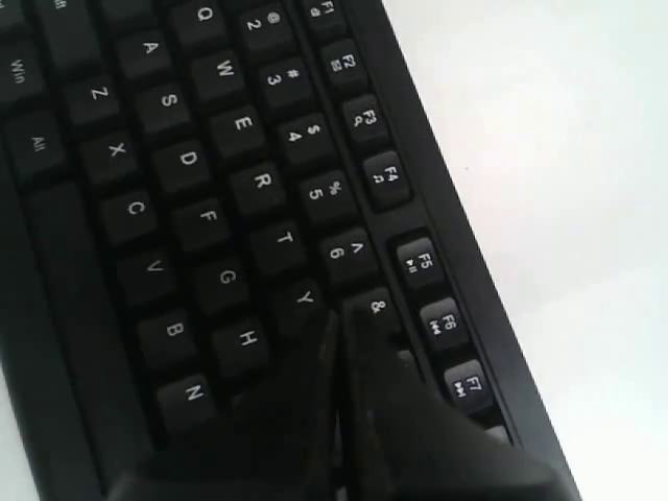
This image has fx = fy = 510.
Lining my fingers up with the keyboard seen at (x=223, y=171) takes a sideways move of 3 cm to the left.
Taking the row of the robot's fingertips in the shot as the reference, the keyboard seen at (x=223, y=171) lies above it.
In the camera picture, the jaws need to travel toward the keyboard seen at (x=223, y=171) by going up.
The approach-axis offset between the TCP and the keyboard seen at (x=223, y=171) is 5 cm.
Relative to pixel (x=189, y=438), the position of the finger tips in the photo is higher.
